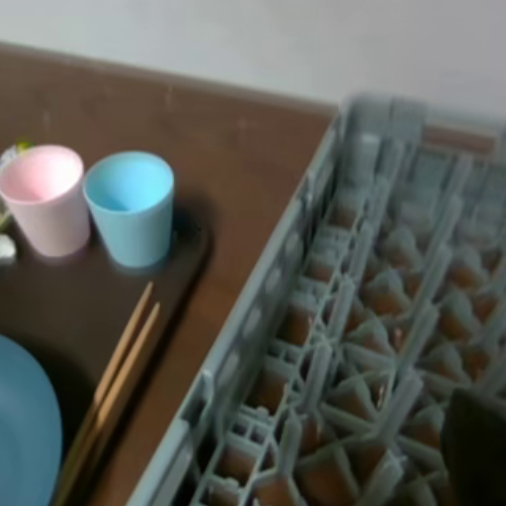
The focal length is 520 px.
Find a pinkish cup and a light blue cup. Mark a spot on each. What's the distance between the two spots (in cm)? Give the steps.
Pinkish cup: pixel (40, 177), depth ≈ 47.1 cm
Light blue cup: pixel (128, 181), depth ≈ 45.9 cm
Offset across the image ≈ 8.3 cm
Depth offset = 47.1 − 45.9 = 1.2 cm
Total distance = √(offset across the image² + depth offset²) = √(8.3² + 1.2²) = 8.4 cm
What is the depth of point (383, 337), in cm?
39.1
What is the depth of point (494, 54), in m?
0.511
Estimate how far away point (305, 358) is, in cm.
39.0
